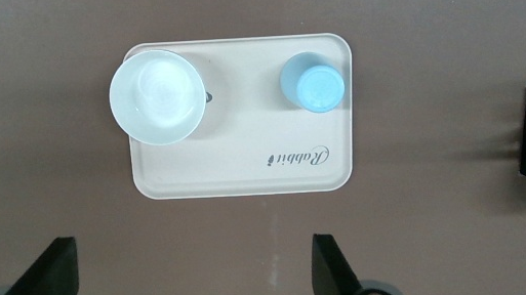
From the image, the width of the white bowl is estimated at 0.120 m.
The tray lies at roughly 0.563 m from the camera.
